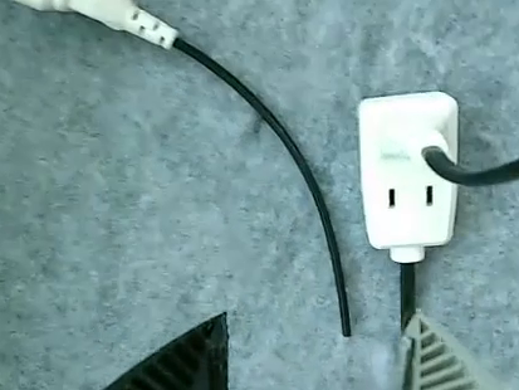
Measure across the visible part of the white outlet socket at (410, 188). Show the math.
Real span ≈ 5.6 cm
Edge pixels: (407, 94), (414, 262)
Span in the image = sqrt((414 - 407)^2 + (262 - 94)^2) = 168 px
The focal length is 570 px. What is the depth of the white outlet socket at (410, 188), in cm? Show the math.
Depth = focal length * real span / span in the image = 570 * 5.6 / 168 = 19.0 cm
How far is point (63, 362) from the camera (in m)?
0.247
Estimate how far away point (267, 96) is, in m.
0.197
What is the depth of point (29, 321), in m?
0.242
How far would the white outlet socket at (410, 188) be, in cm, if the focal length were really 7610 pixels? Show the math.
Depth = focal length * real span / span in the image = 7610 * 5.6 / 168 = 253.7 cm
